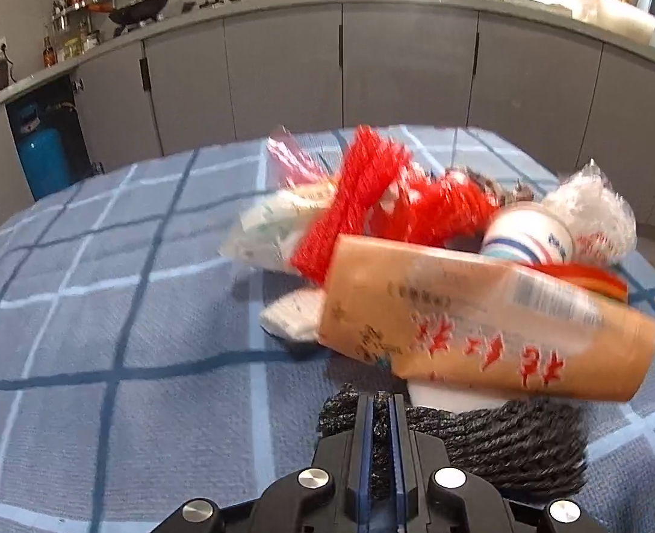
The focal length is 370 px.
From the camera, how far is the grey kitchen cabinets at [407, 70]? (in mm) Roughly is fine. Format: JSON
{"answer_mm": 1079}
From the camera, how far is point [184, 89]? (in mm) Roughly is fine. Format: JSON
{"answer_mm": 1285}
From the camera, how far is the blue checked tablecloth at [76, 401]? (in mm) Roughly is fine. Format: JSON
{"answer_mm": 195}
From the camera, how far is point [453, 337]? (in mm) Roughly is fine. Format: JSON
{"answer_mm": 151}
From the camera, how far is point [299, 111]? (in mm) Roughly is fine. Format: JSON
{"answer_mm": 1261}
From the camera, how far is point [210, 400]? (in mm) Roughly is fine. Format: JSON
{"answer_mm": 193}
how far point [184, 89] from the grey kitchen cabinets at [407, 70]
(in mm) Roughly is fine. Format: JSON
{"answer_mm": 844}
